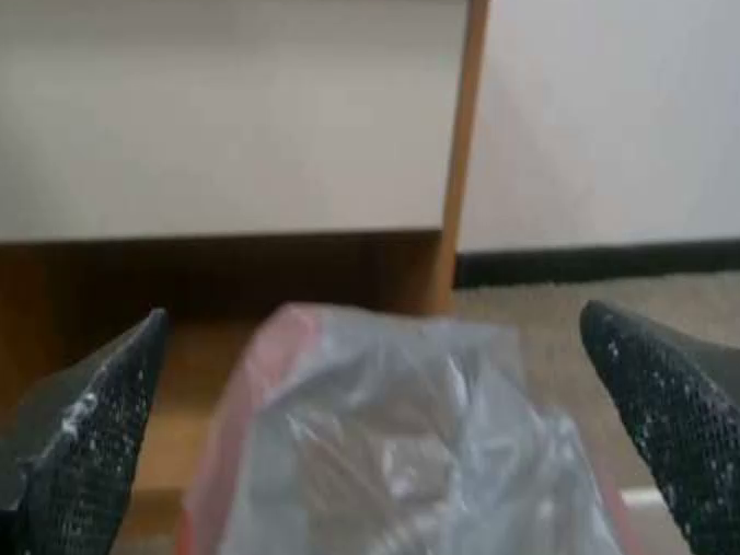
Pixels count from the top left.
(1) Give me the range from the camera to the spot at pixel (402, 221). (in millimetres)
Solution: 419 millimetres
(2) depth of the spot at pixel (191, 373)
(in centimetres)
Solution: 59.5 centimetres
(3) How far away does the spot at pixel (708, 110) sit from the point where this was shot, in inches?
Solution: 32.7 inches
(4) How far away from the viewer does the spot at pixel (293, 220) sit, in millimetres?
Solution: 402 millimetres
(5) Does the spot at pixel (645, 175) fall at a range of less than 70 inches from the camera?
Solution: yep
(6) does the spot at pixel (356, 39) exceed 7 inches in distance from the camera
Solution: yep
